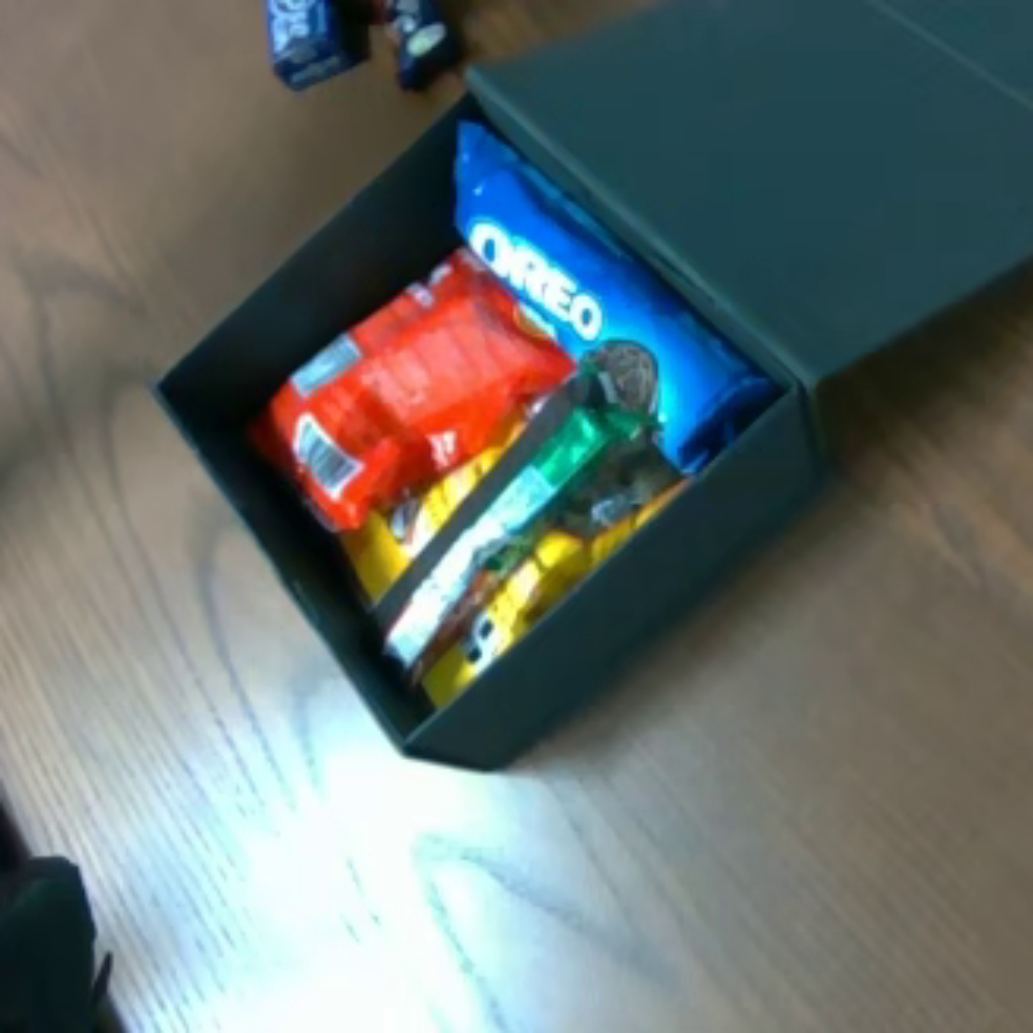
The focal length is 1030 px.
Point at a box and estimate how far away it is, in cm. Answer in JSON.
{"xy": [839, 152], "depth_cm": 39.0}
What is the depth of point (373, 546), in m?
0.42
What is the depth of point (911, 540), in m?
0.38
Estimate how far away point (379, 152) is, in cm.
51.8
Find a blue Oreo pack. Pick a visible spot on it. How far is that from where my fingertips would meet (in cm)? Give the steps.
Where the fingertips would meet: at (571, 936), depth ≈ 9.5 cm
Blue Oreo pack: at (622, 319), depth ≈ 36.0 cm
Forward = object depth - fingertip depth = 36.0 - 9.5 = 26.5 cm
Right of the fingertips ≈ 1.7 cm
Down from the fingertips ≈ -12.0 cm
Straight-line distance = √(forward² + right² + down²) = √(26.5² + 1.7² + (-12.0)²) = 29.1 cm
